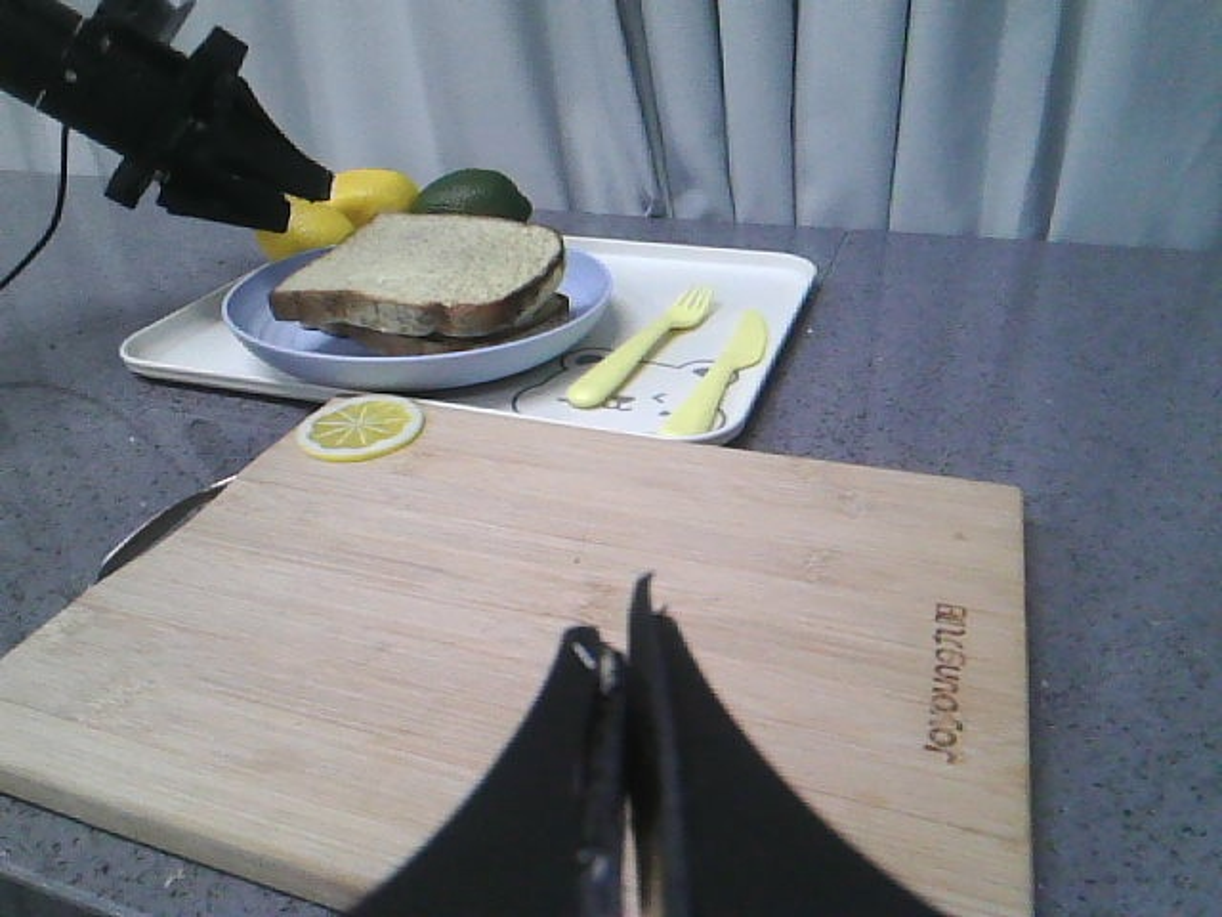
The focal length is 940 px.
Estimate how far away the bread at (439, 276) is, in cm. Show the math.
Real size ≈ 15.1 cm
Edge pixels: (291, 276), (560, 276)
Size in pixels = 560 − 291 = 269 px
Distance = focal length × real size / size in pixels = 940 × 15.1 / 269 = 52.8 cm
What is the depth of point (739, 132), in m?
0.713
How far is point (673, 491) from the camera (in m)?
0.391
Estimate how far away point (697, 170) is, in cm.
73.9
